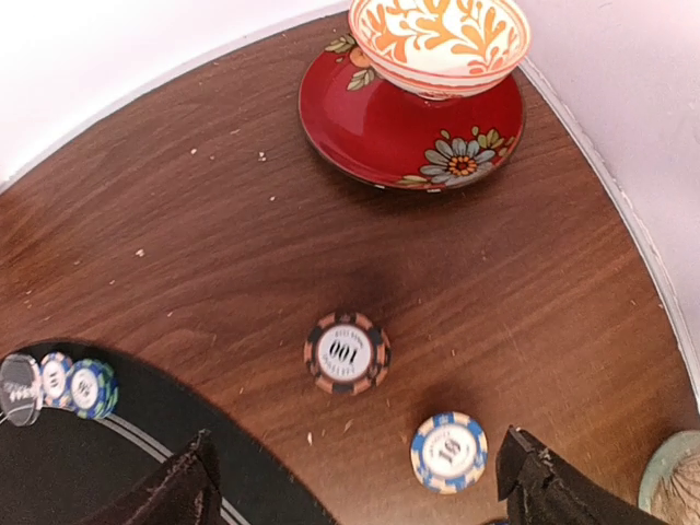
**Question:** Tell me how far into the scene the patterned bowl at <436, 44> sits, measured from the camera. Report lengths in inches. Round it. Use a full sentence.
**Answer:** The camera depth at the patterned bowl at <436, 44> is 9 inches.

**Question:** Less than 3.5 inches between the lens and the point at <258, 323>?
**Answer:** no

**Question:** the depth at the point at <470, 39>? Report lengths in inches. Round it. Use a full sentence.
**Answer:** Looking through the camera, the point at <470, 39> is about 9 inches away.

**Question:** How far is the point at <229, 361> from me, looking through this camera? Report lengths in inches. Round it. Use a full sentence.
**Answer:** Measured from the camera, the point at <229, 361> is 8 inches away.

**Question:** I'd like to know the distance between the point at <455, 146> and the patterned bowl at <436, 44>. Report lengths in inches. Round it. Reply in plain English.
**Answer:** Straight-line distance, the point at <455, 146> to the patterned bowl at <436, 44>: 3 inches.

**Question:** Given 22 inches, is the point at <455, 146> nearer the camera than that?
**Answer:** yes

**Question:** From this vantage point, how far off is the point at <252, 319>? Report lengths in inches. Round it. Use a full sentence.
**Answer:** The range from the camera to the point at <252, 319> is 9 inches.

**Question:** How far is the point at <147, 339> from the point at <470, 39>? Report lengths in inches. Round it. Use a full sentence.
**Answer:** The point at <147, 339> and the point at <470, 39> sit about 12 inches from each other.

